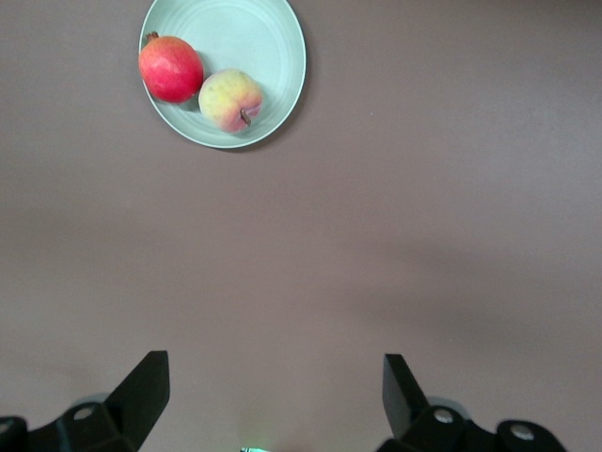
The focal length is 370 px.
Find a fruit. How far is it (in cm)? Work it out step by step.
Location: (170, 66)
Opposite edges: (160, 99), (181, 38)
Size in the image = sqrt((181 - 160)^2 + (99 - 38)^2) = 65 px
Physical size: about 8.0 cm
Distance from the camera = focal length * physical size / size in the image = 370 * 8.0 / 65 = 45.5 cm
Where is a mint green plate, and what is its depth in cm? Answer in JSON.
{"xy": [254, 37], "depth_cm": 49.8}
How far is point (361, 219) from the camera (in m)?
0.547
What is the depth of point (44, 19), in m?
0.508
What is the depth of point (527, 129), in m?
0.506
